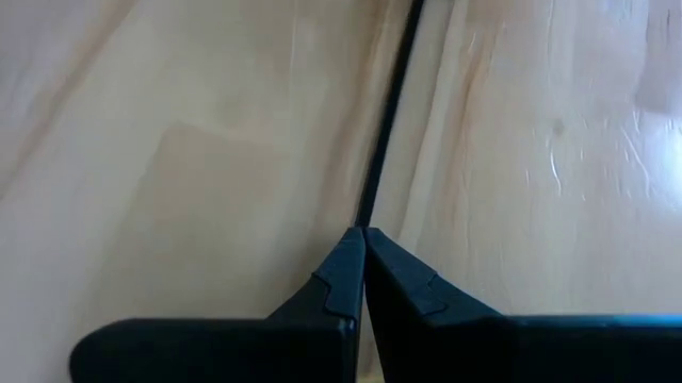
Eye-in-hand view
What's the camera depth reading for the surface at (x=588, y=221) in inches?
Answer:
4.5 inches.
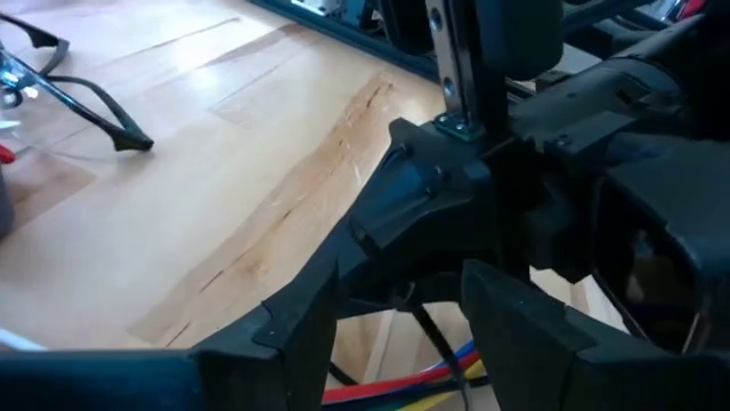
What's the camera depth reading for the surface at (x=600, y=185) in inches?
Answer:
4.5 inches.
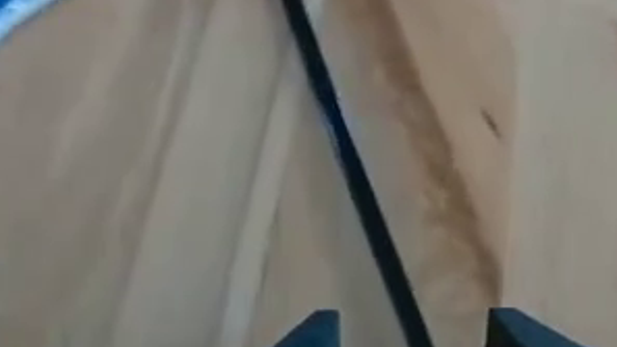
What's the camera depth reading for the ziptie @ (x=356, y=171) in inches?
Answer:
5.7 inches.
